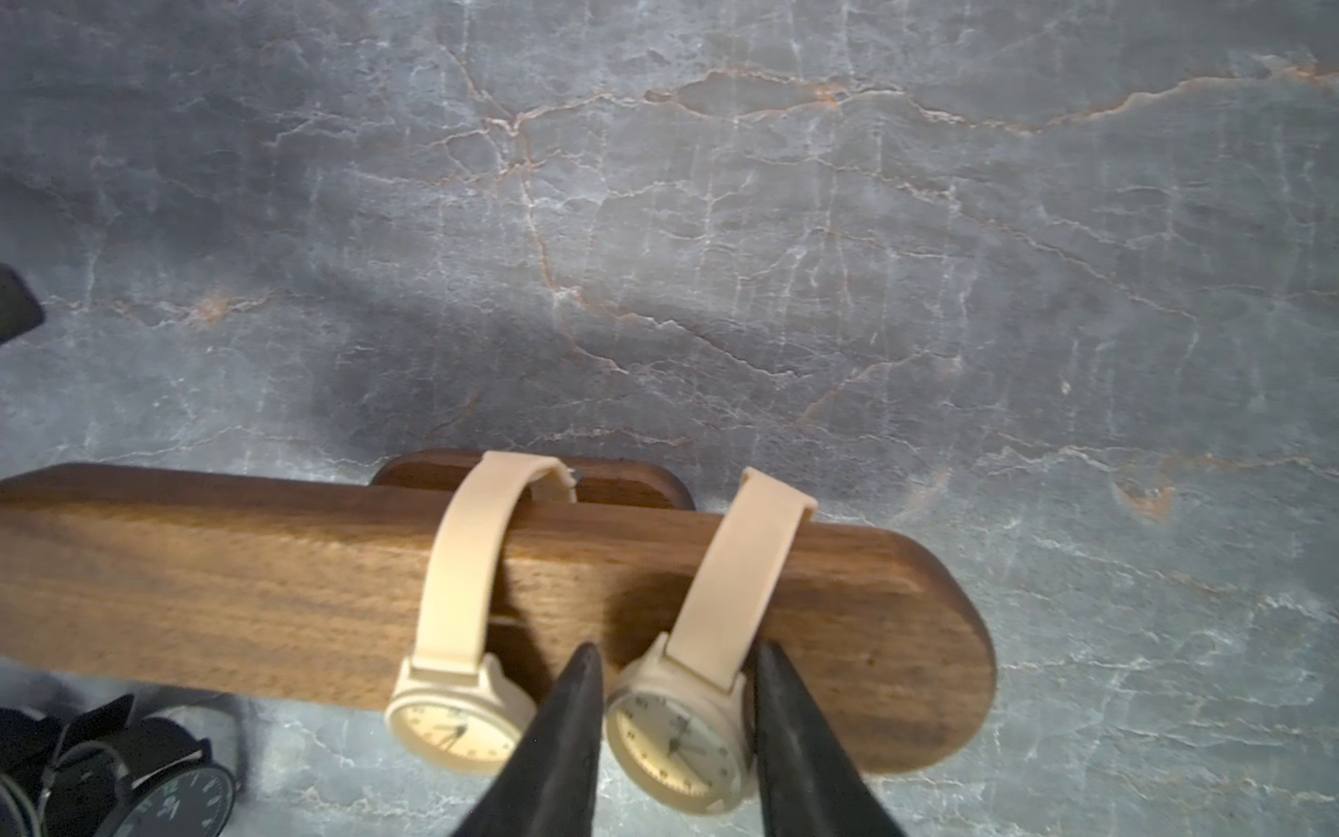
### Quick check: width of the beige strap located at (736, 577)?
0.014 m.

